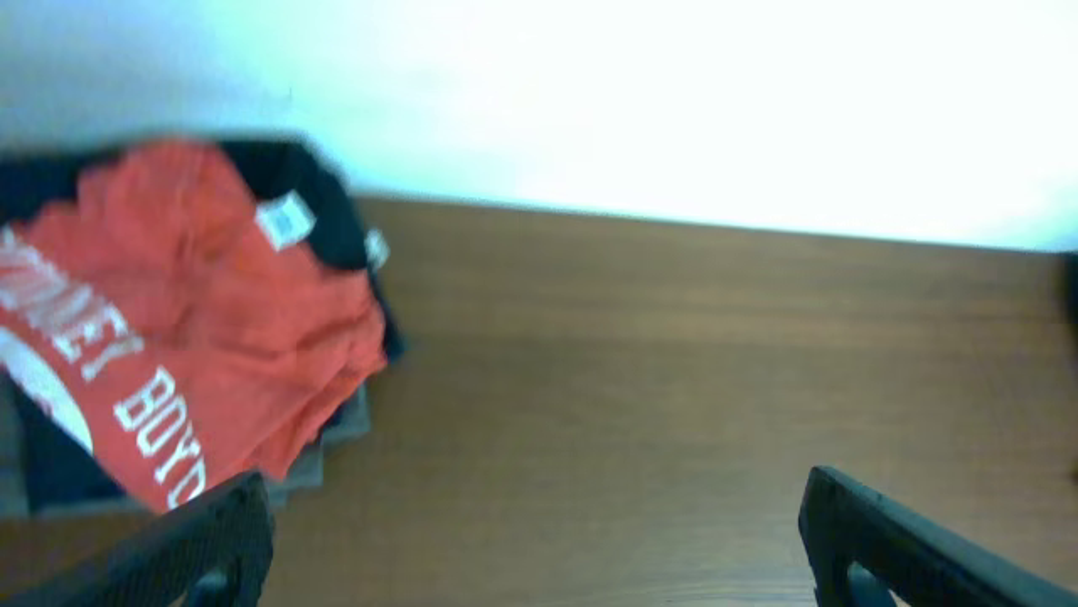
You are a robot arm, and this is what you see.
[request] Would you say the tag at (282, 216) is wider than 70mm? True or false?
[reply] False.
[request] Relative to the tag at (282, 216), where is the fabric at (189, 351) along the camera's left/right, up/down and forward/back axes? Give it in mm. Positive means right and down and forward.
[reply] [-40, +108, -60]
